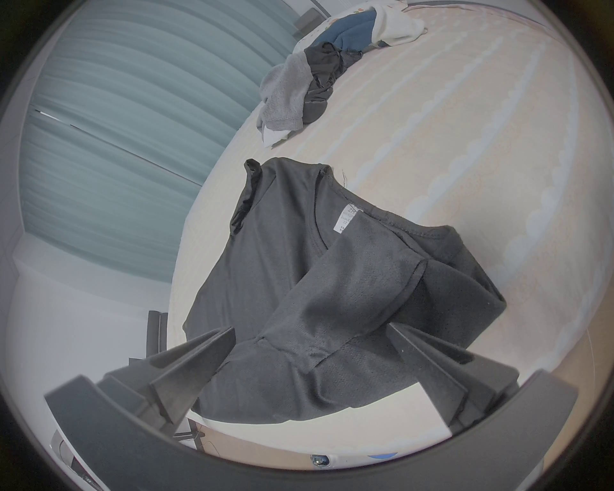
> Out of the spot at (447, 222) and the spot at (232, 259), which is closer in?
spot at (447, 222)
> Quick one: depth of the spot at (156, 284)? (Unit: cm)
181.4
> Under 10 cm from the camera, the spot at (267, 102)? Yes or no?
no
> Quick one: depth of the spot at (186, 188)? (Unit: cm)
132.2
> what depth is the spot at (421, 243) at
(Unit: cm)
10.6
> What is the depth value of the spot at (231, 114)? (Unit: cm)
106.9
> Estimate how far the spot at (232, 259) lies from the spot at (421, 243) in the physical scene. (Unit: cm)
31.0
